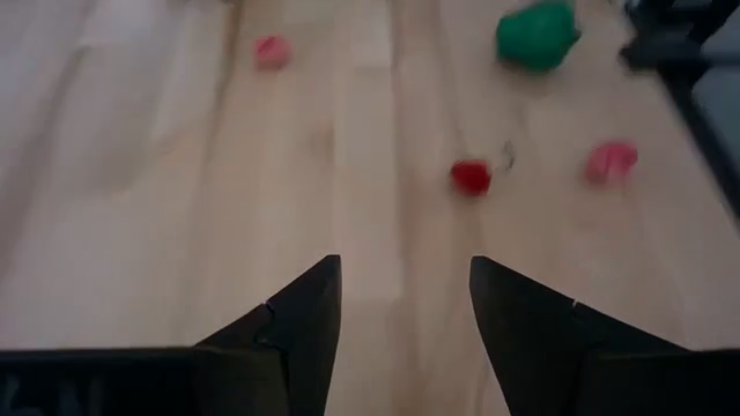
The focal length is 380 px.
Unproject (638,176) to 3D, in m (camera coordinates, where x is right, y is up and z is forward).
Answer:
(0.172, 0.023, 0.240)

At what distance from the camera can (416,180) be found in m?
0.248

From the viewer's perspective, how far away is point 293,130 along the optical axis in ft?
0.902

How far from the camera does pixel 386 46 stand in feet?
1.021

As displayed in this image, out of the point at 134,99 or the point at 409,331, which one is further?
the point at 134,99

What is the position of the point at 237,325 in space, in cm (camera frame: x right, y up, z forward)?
(-2.4, -2.0, 6.5)

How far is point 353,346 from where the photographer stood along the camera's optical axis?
20.1cm

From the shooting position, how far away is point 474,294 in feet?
0.337

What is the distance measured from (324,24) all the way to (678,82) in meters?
0.284

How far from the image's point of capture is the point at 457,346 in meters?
0.198

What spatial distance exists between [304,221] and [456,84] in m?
0.156

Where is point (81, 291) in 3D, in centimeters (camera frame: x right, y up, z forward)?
(-17.6, -4.9, 22.4)

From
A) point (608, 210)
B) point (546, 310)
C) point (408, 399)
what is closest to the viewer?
point (546, 310)

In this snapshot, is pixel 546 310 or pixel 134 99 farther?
pixel 134 99

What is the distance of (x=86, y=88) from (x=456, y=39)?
1.027 ft

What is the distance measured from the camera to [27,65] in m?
0.331

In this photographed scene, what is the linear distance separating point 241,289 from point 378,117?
152mm

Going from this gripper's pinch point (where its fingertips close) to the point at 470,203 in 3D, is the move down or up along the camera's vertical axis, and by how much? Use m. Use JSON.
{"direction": "up", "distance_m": 0.024}

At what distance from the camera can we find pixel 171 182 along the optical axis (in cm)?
25.9

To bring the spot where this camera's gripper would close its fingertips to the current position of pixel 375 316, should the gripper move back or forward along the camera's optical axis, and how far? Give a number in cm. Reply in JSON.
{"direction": "forward", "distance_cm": 9.9}

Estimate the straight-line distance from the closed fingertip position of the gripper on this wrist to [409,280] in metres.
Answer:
0.110

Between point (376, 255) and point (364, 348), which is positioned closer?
point (364, 348)

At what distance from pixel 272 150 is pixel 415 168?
0.337 feet

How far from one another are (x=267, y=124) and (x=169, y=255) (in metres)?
0.115

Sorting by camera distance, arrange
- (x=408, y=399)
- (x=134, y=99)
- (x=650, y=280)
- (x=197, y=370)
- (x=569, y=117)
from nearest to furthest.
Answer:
(x=197, y=370), (x=408, y=399), (x=650, y=280), (x=569, y=117), (x=134, y=99)

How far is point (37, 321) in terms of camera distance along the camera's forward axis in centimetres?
21.6

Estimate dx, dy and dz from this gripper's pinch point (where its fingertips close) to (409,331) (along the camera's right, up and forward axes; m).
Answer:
(0.010, -0.046, 0.094)
